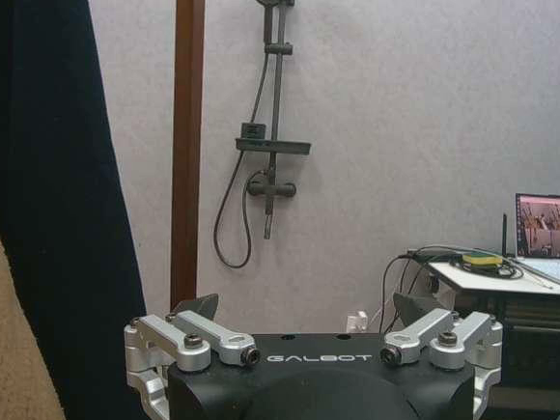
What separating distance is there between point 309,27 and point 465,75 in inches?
25.40

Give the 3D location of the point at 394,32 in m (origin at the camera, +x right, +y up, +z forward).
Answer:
(0.446, 0.693, 1.475)

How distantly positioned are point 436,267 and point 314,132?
68.9cm

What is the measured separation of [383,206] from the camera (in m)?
1.55

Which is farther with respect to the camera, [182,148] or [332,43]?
[332,43]

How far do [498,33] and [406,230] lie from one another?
2.786ft

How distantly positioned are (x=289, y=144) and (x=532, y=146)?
990mm

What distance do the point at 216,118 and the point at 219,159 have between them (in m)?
0.17

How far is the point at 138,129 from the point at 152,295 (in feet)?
2.25

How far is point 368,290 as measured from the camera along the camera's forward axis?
1589mm

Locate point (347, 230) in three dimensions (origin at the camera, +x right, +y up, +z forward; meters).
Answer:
(0.276, -0.084, 1.565)

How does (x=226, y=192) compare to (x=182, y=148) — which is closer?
(x=182, y=148)

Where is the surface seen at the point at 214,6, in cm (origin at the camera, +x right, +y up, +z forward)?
(-25.3, 79.1, 148.2)

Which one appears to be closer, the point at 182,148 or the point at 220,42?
the point at 182,148

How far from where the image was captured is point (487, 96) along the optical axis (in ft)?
4.90

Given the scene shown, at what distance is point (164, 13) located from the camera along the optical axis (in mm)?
1489

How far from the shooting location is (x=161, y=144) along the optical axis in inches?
60.68

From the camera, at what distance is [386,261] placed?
157.4cm

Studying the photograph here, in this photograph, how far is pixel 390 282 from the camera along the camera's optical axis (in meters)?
1.56

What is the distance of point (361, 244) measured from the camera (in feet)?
5.15

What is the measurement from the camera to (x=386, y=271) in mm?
1562
